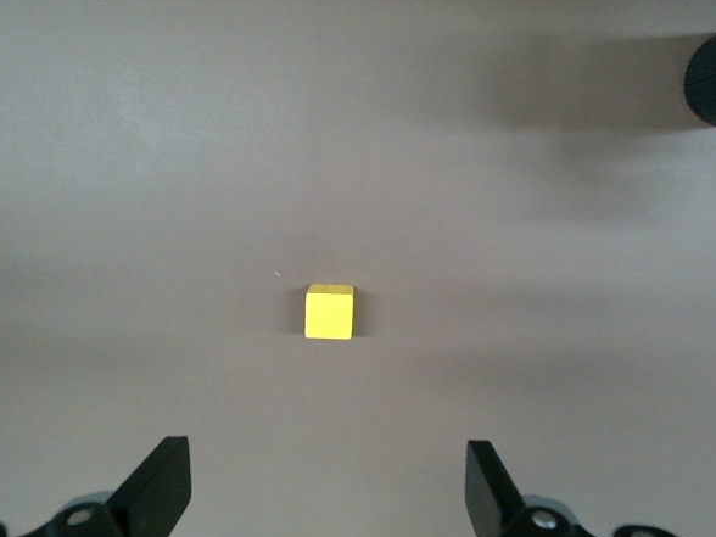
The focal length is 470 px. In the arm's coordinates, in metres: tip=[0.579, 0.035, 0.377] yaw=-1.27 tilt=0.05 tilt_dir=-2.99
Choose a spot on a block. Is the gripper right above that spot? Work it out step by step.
Block: at (329, 302)
Going straight down, the gripper lands at: (353, 278)
Offset right in the image ≈ -0.024 m
Offset up in the image ≈ -0.016 m
Image right, in the arm's axes = (cos(yaw), sin(yaw)) = (cos(-1.27), sin(-1.27)) = (0.296, -0.955)
Image up, in the arm's axes = (-sin(yaw), cos(yaw)) = (0.955, 0.296)
Move = offset right · image right + offset up · image up = -0.024 · (0.296, -0.955) + (-0.016) · (0.955, 0.296) = (-0.022, 0.018) m
Goal = tip + move = (0.579, 0.035) + (-0.022, 0.018) = (0.557, 0.053) m
Length of the move = √((-0.022)² + 0.018²) = 0.028 m
Lined up (within 0.02 m)? 0.028 ≥ 0.02, so no
